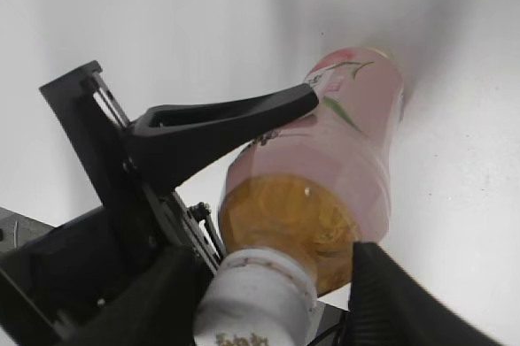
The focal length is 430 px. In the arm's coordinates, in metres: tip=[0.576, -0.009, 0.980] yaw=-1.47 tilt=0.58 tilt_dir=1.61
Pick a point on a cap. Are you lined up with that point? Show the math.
Cap: at (254, 312)
Spot straight below the gripper: (274, 276)
Offset right in the image: about 0.004 m
Offset up in the image: about 0.001 m
Image right, in the arm's axes = (cos(yaw), sin(yaw)) = (cos(-1.47), sin(-1.47)) = (0.101, -0.995)
Image up, in the arm's axes = (-sin(yaw), cos(yaw)) = (0.995, 0.101)
Move = offset right * image right + offset up * image up = 0.004 * (0.101, -0.995) + 0.001 * (0.995, 0.101) = (0.001, -0.004) m
New position = tip + move = (0.576, -0.009) + (0.001, -0.004) = (0.577, -0.013) m
Length of the move = sqrt(0.001^2 + (-0.004)^2) = 0.004 m
Lined up (within 0.02 m)? 0.004 < 0.02, so yes
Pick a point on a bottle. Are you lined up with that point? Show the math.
Bottle: at (338, 166)
Spot straight below the gripper: (274, 276)
Offset right in the image: about -0.001 m
Offset up in the image: about 0.019 m
Image right, in the arm's axes = (cos(yaw), sin(yaw)) = (cos(-1.47), sin(-1.47)) = (0.101, -0.995)
Image up, in the arm's axes = (-sin(yaw), cos(yaw)) = (0.995, 0.101)
Move = offset right * image right + offset up * image up = -0.001 * (0.101, -0.995) + 0.019 * (0.995, 0.101) = (0.019, 0.003) m
New position = tip + move = (0.576, -0.009) + (0.019, 0.003) = (0.595, -0.006) m
Length of the move = sqrt(0.019^2 + 0.003^2) = 0.019 m
Lined up (within 0.02 m)? 0.019 < 0.02, so yes
